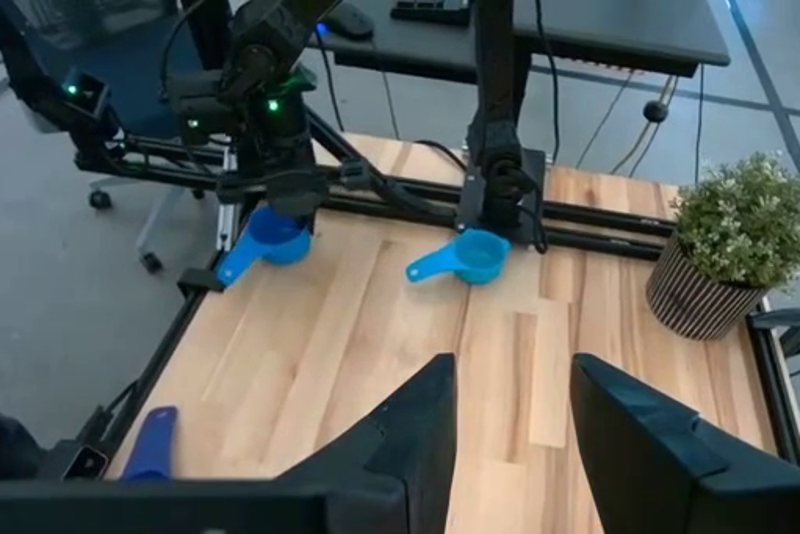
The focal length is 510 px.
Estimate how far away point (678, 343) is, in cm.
67.7
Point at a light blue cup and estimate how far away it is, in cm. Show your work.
Pixel: (276, 240)
Endpoints: (229, 252), (305, 225)
Size in the image = sqrt((305 - 229)^2 + (252 - 225)^2) = 81 px
Real size ≈ 9.9 cm
Distance = focal length * real size / size in the image = 510 * 9.9 / 81 = 62.3 cm
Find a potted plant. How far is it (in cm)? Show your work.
Pixel: (749, 237)
Endpoints: (690, 188), (767, 290)
Size in the image = sqrt((767 - 690)^2 + (290 - 188)^2) = 128 px
Real size ≈ 14.4 cm
Distance = focal length * real size / size in the image = 510 * 14.4 / 128 = 57.4 cm
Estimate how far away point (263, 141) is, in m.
0.56
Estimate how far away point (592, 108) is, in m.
2.61
